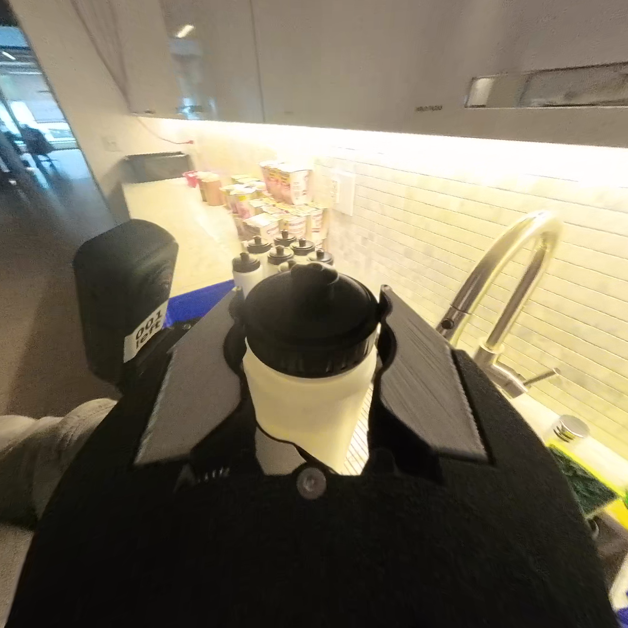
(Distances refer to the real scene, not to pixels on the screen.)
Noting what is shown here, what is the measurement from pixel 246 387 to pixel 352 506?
4.1 cm

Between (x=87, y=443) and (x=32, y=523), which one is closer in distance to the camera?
(x=87, y=443)

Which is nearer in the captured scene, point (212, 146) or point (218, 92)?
point (218, 92)

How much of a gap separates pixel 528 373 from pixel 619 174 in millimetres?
359

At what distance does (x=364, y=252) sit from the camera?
83.4 cm

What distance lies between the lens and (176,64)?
653 millimetres

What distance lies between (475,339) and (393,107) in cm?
54.1

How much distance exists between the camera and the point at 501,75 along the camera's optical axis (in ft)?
0.497

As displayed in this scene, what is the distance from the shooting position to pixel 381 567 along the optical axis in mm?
41

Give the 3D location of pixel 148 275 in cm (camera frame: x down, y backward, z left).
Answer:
(-1.9, -12.9, 8.1)

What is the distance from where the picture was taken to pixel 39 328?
2.132 m

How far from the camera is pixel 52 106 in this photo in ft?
14.604

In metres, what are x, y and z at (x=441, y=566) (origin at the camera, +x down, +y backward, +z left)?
(0.040, -0.042, -0.020)

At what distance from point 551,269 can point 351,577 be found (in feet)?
1.885

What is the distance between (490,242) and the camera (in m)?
0.509

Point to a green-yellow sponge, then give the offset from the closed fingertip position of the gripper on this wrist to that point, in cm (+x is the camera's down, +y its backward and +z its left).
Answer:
(584, 482), offset (26.7, -24.2, -40.6)

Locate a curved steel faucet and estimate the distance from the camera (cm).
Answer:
(523, 292), 41.8 cm

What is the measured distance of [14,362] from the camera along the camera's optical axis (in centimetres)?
183.8

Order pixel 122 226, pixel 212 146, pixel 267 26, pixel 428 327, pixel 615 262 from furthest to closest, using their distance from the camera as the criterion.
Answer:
1. pixel 212 146
2. pixel 615 262
3. pixel 267 26
4. pixel 122 226
5. pixel 428 327

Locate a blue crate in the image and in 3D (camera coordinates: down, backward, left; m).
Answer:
[200,299], at (-0.041, -0.720, 0.310)
